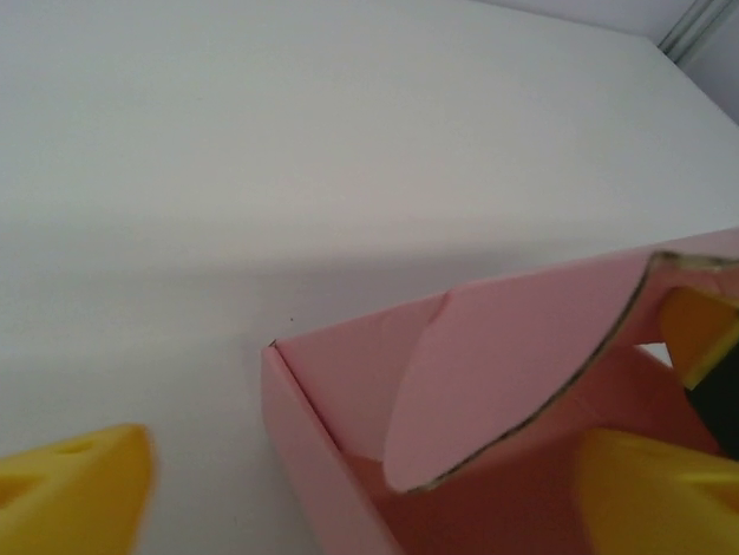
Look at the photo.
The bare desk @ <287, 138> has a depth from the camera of 29.3 centimeters.
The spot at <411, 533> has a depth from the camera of 18.3 centimeters.
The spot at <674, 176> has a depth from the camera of 43.2 centimeters.
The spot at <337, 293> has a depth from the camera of 23.9 centimeters.
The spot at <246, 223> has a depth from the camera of 24.6 centimeters.
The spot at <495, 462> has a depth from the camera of 21.2 centimeters.
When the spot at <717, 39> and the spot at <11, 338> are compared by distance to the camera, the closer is the spot at <11, 338>.
